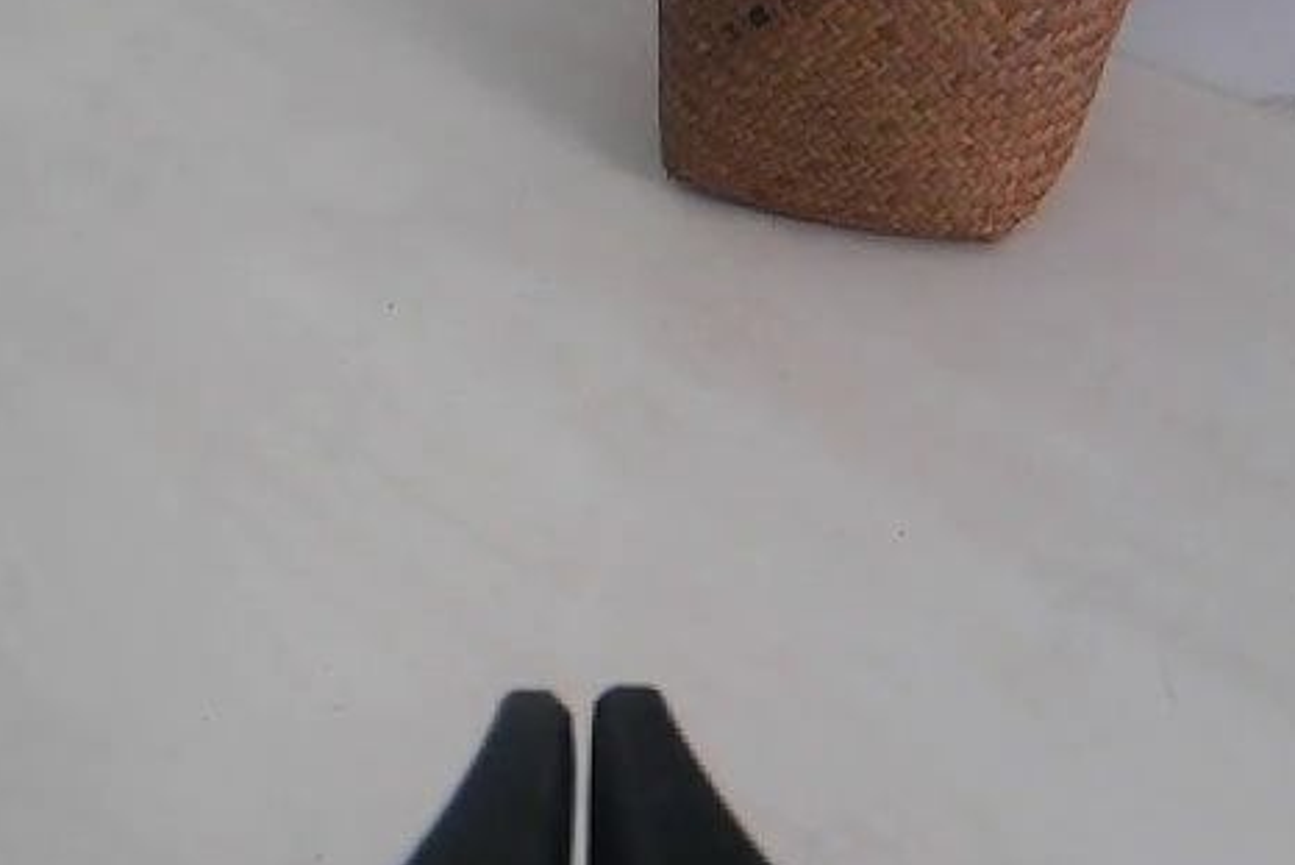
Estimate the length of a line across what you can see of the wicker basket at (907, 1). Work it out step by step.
True span ≈ 17.7 cm
Edges: (660, 25), (1121, 25)
Span in the image = 1121 − 660 = 461 px
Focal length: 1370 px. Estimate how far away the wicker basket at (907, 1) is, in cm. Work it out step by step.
Depth = focal length × true span / span in the image = 1370 × 17.7 / 461 = 52.6 cm
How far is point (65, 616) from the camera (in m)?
0.44
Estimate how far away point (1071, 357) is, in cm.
52.3
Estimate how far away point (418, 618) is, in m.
0.44
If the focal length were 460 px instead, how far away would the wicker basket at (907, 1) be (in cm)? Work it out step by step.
Depth = focal length × true span / span in the image = 460 × 17.7 / 461 = 17.7 cm
